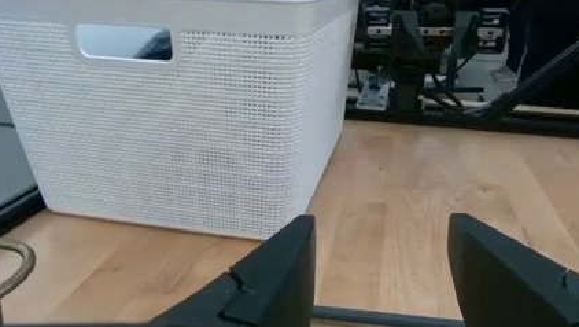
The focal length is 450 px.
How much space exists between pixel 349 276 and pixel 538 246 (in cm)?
19.1

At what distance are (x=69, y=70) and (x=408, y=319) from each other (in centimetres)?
32.9

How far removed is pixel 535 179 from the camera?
53.4 cm

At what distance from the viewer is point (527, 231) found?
42.6cm

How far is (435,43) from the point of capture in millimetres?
555

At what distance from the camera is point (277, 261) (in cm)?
8.0

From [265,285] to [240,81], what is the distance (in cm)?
28.8

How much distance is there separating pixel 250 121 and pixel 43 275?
210 mm

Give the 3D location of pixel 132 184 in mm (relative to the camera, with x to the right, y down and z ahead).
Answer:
(-141, 19, 422)

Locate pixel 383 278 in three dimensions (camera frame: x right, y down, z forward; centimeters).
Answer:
(7.9, 9.6, 36.9)

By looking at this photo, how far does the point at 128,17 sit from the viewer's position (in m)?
0.342

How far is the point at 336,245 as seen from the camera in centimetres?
41.4

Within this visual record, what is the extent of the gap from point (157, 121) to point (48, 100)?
0.098 metres

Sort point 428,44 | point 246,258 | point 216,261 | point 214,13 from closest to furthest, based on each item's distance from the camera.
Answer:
1. point 246,258
2. point 214,13
3. point 216,261
4. point 428,44

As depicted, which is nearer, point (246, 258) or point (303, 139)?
point (246, 258)

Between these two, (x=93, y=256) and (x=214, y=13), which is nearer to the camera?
(x=214, y=13)

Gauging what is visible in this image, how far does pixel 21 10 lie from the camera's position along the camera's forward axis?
14.31 inches

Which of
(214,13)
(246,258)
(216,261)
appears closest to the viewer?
(246,258)

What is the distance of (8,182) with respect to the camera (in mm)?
2505

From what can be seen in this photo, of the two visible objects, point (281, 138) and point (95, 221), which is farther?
point (95, 221)

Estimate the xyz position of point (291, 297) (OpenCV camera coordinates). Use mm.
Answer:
(1, 23, 79)

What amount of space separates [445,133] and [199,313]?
2.225 ft

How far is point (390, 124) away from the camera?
72.6 centimetres
